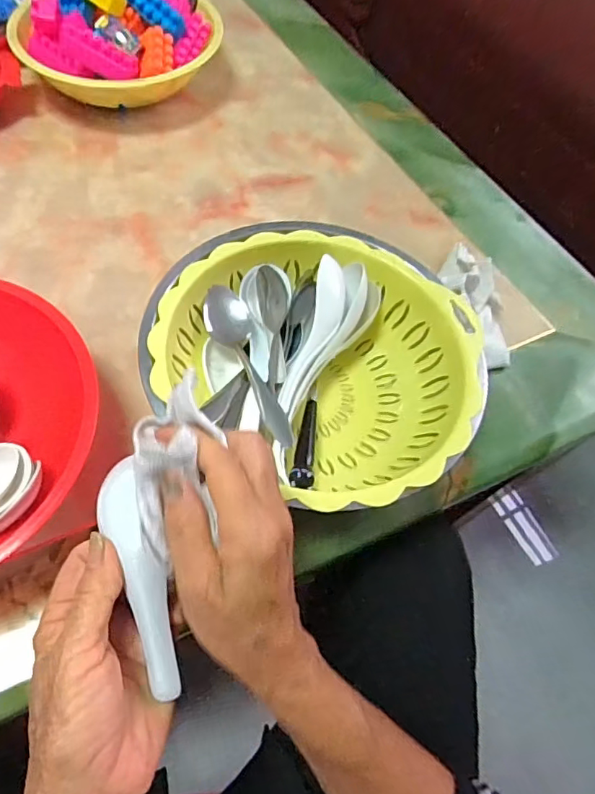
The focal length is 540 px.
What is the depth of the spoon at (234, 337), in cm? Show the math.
Edges: (224, 286), (282, 446)
True span across the line of sight ≈ 13.4 cm
Apparent span = sqrt((282 - 224)^2 + (446 - 286)^2) = 170 px
Distance = focal length * true span / apparent span = 540 * 13.4 / 170 = 42.6 cm
